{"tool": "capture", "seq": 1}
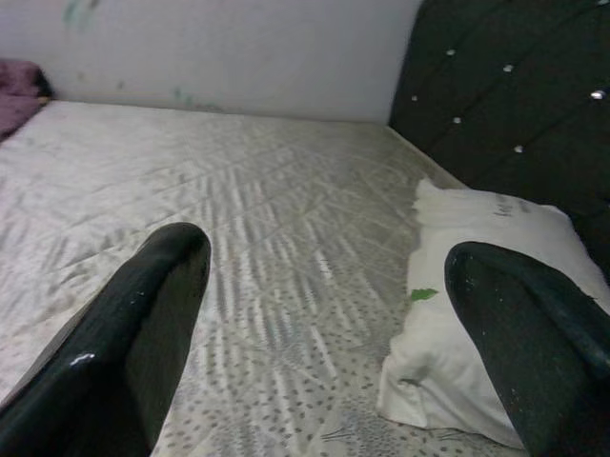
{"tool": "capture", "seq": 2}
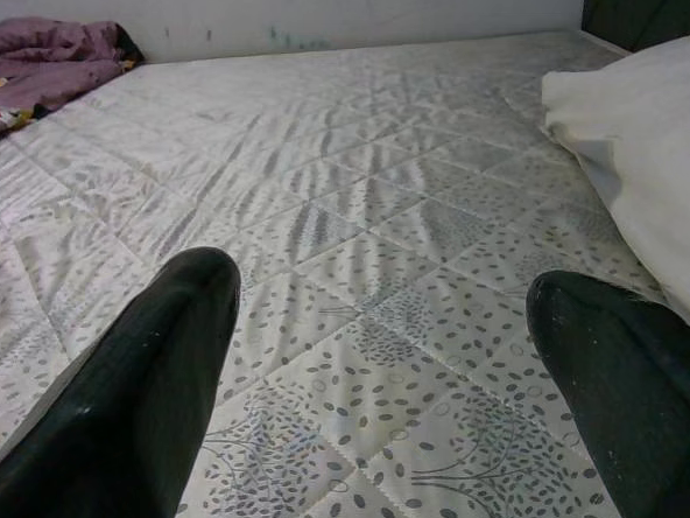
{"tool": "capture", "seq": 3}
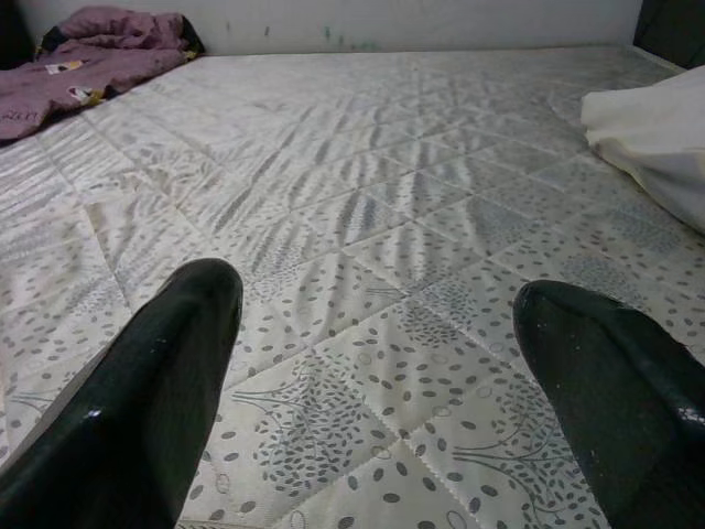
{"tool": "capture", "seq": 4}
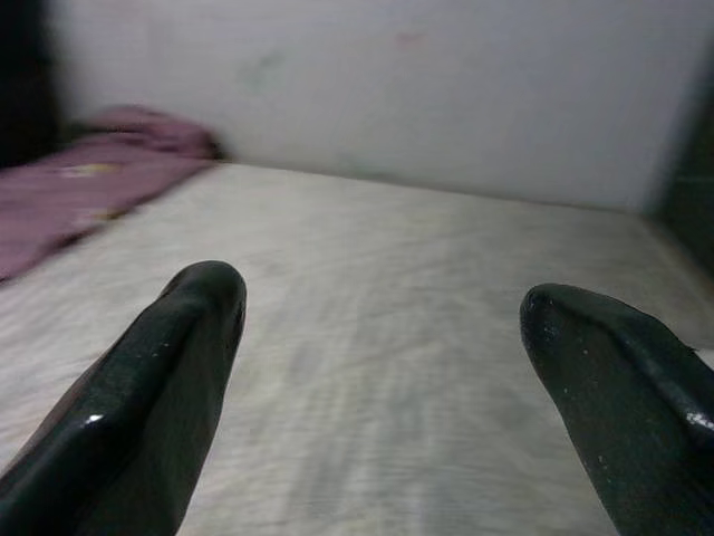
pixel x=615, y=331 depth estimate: 72 mm.
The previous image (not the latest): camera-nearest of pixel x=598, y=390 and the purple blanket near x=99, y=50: Pixel x=598, y=390.
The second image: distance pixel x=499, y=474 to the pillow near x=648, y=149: 330 mm.
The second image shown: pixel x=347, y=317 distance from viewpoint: 394 mm.
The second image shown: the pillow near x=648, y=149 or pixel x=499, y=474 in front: Pixel x=499, y=474.
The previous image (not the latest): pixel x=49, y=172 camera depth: 675 mm.
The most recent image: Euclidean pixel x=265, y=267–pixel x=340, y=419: 392 mm.
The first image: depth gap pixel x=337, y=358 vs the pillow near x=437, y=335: 78 mm.
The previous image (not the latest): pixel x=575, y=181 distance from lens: 567 mm.
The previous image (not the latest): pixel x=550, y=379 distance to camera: 88 mm.
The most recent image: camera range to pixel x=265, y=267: 874 mm.
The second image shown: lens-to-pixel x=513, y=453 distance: 282 mm.
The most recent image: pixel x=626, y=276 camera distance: 927 mm.
